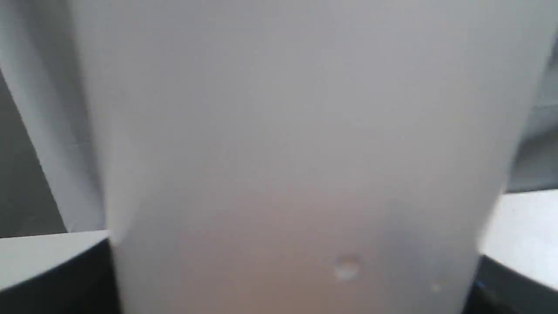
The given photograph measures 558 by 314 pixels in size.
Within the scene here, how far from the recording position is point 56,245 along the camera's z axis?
1.654 feet

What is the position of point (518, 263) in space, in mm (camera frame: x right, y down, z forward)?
(279, 153, 473)

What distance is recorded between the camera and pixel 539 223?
1.710 feet

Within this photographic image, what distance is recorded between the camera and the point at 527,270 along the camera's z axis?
465 mm

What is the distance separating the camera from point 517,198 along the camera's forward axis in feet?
1.829

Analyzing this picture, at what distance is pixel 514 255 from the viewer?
1.581 ft

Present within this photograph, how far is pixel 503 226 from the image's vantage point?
51.7 centimetres

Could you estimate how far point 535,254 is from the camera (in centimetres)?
48.2

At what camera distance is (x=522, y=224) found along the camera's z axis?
520mm

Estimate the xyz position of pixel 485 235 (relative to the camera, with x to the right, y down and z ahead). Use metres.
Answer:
(0.257, 0.128, 0.507)

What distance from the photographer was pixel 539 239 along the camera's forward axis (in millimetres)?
499
